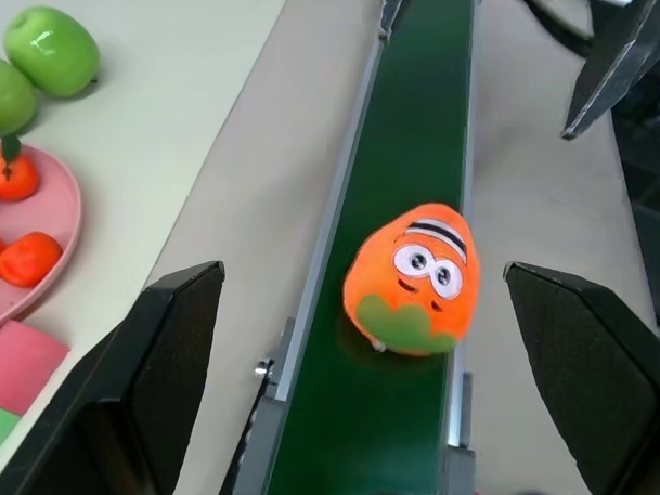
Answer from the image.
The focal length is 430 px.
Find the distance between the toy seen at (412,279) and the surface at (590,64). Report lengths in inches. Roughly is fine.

Straight line: 4 inches.

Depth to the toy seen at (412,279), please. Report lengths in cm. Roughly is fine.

Approximately 20 centimeters.

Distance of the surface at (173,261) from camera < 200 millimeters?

no

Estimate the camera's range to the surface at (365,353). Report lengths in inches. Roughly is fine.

9 inches or so.

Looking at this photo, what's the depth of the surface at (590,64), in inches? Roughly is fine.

It's about 6 inches away.

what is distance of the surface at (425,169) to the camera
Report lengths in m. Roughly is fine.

About 0.30 meters from the camera.

